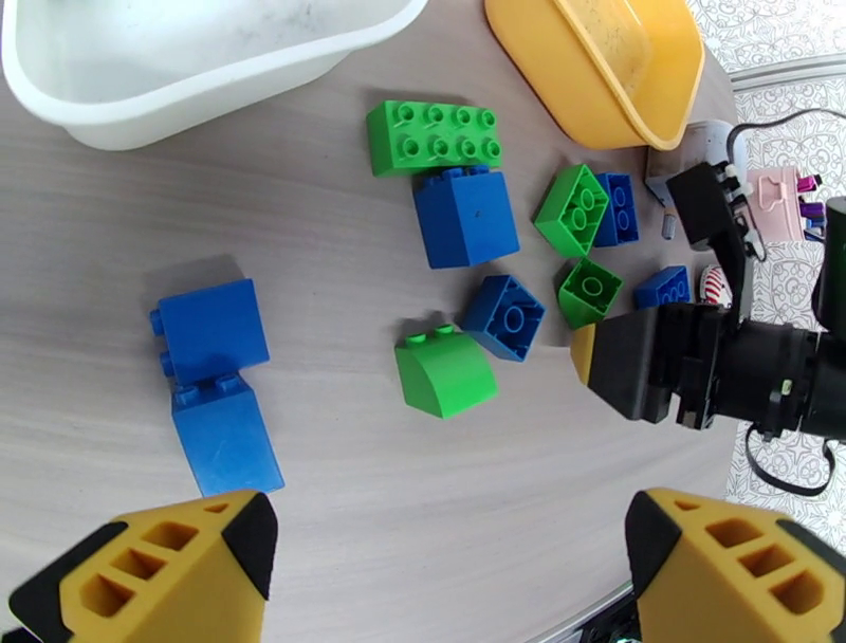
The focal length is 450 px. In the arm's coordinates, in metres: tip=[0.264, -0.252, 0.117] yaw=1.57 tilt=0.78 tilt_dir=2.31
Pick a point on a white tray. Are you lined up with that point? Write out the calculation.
White tray: at (125, 72)
Where the gripper would land if it went straight down: (288, 429)
Offset right in the image: about -0.086 m
Offset up in the image: about 0.148 m
Image right, in the arm's axes = (cos(yaw), sin(yaw)) = (cos(1.57), sin(1.57)) = (0.001, 1.000)
Image up, in the arm's axes = (-sin(yaw), cos(yaw)) = (-1.000, 0.001)
Move = offset right * image right + offset up * image up = -0.086 * (0.001, 1.000) + 0.148 * (-1.000, 0.001) = (-0.148, -0.086) m
New position = tip + move = (0.264, -0.252) + (-0.148, -0.086) = (0.116, -0.338) m
Distance to move = sqrt((-0.148)^2 + (-0.086)^2) = 0.171 m
Lined up (within 0.02 m)? 0.171 >= 0.02, so no
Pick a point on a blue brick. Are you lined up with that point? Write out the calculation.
Blue brick: at (465, 215)
Where the gripper would land if it went straight down: (288, 429)
Offset right in the image: about 0.067 m
Offset up in the image: about 0.092 m
Image right, in the arm's axes = (cos(yaw), sin(yaw)) = (cos(1.57), sin(1.57)) = (0.001, 1.000)
Image up, in the arm's axes = (-sin(yaw), cos(yaw)) = (-1.000, 0.001)
Move = offset right * image right + offset up * image up = 0.067 * (0.001, 1.000) + 0.092 * (-1.000, 0.001) = (-0.092, 0.067) m
New position = tip + move = (0.264, -0.252) + (-0.092, 0.067) = (0.172, -0.185) m
Distance to move = sqrt((-0.092)^2 + 0.067^2) = 0.114 m
Lined up (within 0.02 m)? 0.114 >= 0.02, so no
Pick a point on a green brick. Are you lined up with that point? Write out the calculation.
Green brick: at (416, 136)
Where the gripper would land if it went straight down: (288, 429)
Offset right in the image: about 0.049 m
Offset up in the image: about 0.129 m
Image right, in the arm's axes = (cos(yaw), sin(yaw)) = (cos(1.57), sin(1.57)) = (0.001, 1.000)
Image up, in the arm's axes = (-sin(yaw), cos(yaw)) = (-1.000, 0.001)
Move = offset right * image right + offset up * image up = 0.049 * (0.001, 1.000) + 0.129 * (-1.000, 0.001) = (-0.129, 0.049) m
New position = tip + move = (0.264, -0.252) + (-0.129, 0.049) = (0.135, -0.203) m
Distance to move = sqrt((-0.129)^2 + 0.049^2) = 0.138 m
Lined up (within 0.02 m)? 0.138 >= 0.02, so no
